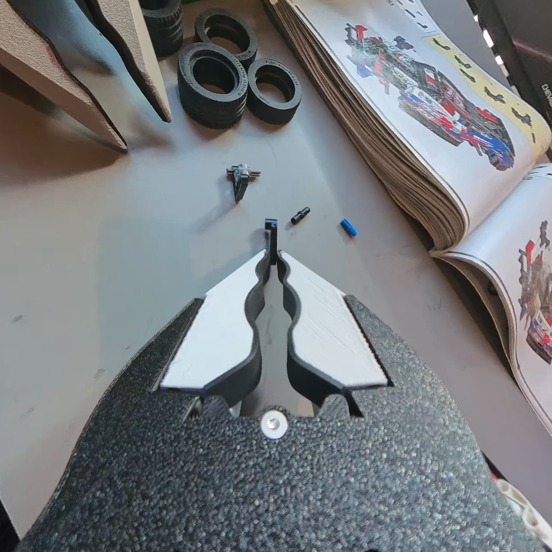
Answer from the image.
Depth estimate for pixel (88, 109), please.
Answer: 11.4 cm.
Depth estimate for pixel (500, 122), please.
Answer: 21.5 cm.
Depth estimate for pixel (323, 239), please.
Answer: 17.4 cm.
